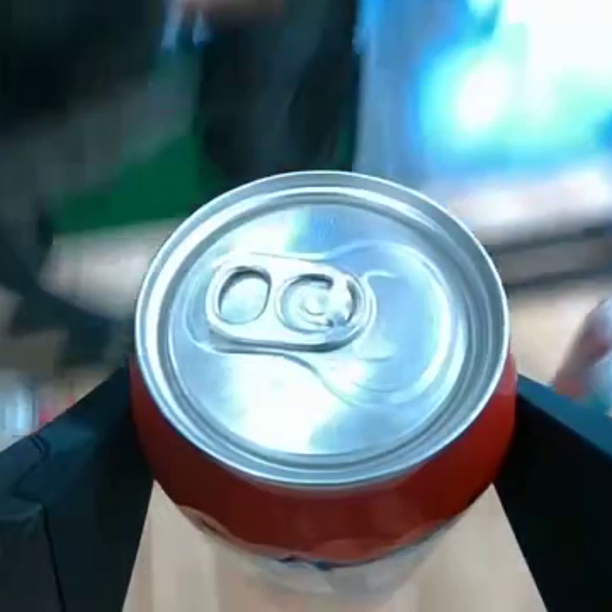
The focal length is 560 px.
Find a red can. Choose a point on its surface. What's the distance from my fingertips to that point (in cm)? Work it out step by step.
Where the fingertips would meet: pixel (335, 397), depth ≈ 10.9 cm
Red can: pixel (323, 368), depth ≈ 7.9 cm
Forward = object depth − fingertip depth = 7.9 − 10.9 = -3.0 cm
Right of the fingertips ≈ -0.5 cm
Down from the fingertips ≈ -0.9 cm
Total distance = √(forward² + right² + down²) = √((-3.0)² + (-0.5)² + (-0.9)²) = 3.2 cm
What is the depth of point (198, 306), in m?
0.09
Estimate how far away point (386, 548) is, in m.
0.08
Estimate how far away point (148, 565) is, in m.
0.40
